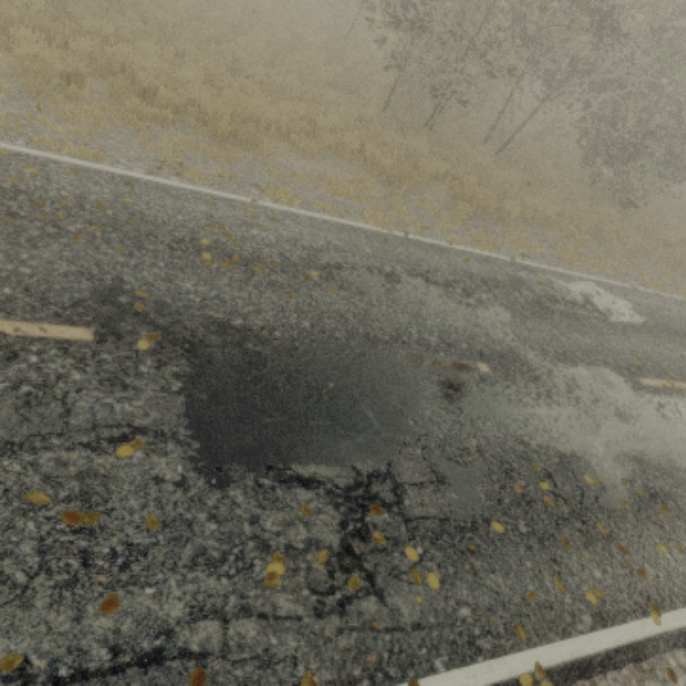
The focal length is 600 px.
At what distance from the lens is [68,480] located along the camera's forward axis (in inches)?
183

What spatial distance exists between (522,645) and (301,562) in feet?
6.91

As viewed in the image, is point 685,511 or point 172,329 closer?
point 172,329

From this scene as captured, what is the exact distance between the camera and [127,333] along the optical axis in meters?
6.04

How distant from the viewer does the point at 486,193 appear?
46.7 feet

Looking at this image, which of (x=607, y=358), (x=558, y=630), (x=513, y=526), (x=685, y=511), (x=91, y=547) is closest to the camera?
(x=91, y=547)

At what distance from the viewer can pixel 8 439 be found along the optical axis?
15.4 ft

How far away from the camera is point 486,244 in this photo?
12.5 metres

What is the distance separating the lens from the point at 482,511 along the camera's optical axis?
6118 mm

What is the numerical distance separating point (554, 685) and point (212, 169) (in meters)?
8.71

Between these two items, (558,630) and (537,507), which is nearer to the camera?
(558,630)

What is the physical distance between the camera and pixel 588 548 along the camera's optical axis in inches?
250

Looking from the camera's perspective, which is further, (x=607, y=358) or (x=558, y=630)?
(x=607, y=358)

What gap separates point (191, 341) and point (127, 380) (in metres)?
0.90

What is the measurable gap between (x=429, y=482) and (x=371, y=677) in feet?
6.89

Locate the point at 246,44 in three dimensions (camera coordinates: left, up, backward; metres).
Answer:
(2.55, 8.04, -16.71)

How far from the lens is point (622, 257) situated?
1627 centimetres

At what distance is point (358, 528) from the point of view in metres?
5.35

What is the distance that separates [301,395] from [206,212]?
3586 millimetres

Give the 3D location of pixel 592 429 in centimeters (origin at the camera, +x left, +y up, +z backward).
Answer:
(-347, -121, -812)

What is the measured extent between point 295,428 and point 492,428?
8.61ft

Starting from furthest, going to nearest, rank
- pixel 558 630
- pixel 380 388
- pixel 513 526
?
1. pixel 380 388
2. pixel 513 526
3. pixel 558 630

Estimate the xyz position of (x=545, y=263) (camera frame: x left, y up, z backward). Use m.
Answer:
(-4.53, 1.76, -13.22)
